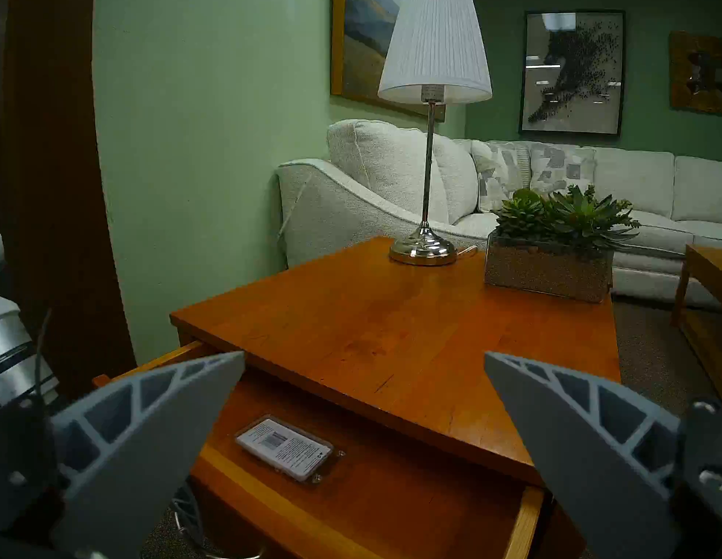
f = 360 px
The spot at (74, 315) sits 66 cm from the camera.
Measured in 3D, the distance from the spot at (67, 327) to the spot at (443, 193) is 128 cm.
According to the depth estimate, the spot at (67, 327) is 65 cm from the camera.
